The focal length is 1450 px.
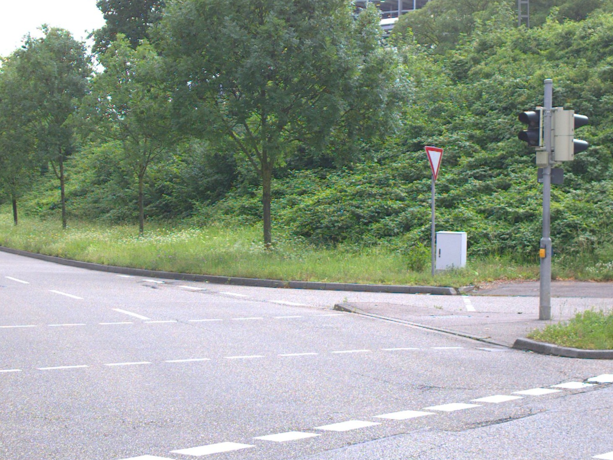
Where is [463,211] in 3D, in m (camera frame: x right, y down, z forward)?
(3.96, -0.46, 36.53)

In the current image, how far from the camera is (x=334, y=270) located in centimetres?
3273

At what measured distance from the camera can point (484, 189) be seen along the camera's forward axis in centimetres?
3858

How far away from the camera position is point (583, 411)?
11.4m

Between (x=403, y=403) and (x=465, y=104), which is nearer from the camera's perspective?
(x=403, y=403)

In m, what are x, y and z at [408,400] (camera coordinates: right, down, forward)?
(0.84, 1.40, 11.96)

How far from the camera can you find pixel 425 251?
33646mm

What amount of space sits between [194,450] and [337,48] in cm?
2816

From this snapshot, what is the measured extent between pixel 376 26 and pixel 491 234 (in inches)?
269

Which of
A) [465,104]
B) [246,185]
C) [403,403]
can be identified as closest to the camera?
[403,403]

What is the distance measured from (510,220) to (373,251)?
3.51 m

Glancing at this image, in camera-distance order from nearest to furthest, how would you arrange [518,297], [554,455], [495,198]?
[554,455] < [518,297] < [495,198]

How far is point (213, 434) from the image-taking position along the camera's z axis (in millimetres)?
9966

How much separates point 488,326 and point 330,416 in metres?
9.14

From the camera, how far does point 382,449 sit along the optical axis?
30.9 ft

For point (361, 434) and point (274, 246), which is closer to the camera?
point (361, 434)

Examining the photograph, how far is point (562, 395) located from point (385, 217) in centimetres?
2725

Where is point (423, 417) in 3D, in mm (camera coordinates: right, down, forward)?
(887, 1408, 10959)

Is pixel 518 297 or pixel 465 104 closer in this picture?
pixel 518 297

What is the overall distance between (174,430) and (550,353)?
6.92 m

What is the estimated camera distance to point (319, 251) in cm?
3787

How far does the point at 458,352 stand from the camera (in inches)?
635

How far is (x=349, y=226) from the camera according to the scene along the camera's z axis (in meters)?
40.0
